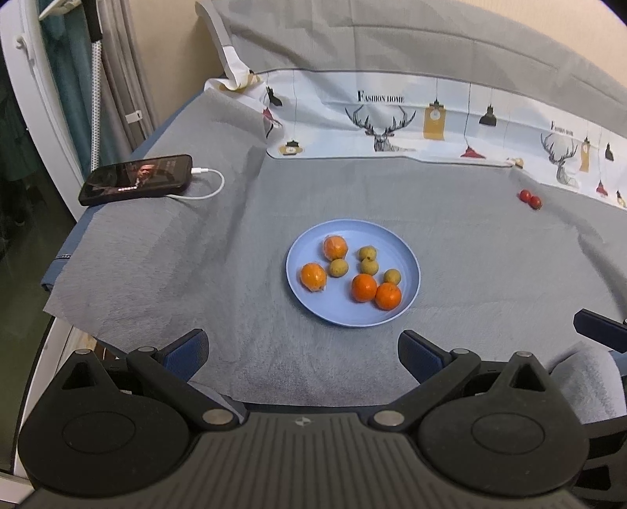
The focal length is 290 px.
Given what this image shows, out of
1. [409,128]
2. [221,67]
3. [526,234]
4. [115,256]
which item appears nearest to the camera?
[115,256]

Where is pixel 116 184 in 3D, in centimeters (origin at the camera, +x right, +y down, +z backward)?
(-24.7, -10.2, -31.5)

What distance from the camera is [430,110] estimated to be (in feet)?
2.117

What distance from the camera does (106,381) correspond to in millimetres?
65

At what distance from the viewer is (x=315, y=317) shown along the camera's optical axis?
389 millimetres

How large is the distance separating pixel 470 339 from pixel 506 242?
0.811 ft

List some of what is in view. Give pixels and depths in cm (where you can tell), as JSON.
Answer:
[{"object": "grey-clothed table", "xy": [243, 243], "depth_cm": 46.7}, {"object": "deer-printed sheet", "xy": [392, 117], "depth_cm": 67.4}, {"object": "phone", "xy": [137, 179], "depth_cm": 32.2}, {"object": "white charging cable", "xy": [200, 171]}]

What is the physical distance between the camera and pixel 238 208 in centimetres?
46.2

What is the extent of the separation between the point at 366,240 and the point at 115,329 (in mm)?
379

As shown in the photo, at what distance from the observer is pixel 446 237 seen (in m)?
0.483

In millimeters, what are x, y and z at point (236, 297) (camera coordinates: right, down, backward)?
(-98, 50, -405)

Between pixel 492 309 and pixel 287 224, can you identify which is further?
pixel 287 224

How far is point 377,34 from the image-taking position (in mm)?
534

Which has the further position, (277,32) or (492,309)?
(277,32)

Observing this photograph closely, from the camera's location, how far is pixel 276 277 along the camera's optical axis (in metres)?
0.429

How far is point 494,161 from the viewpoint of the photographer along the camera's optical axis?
0.601m

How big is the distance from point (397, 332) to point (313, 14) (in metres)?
0.719

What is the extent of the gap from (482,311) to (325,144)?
20.76 inches
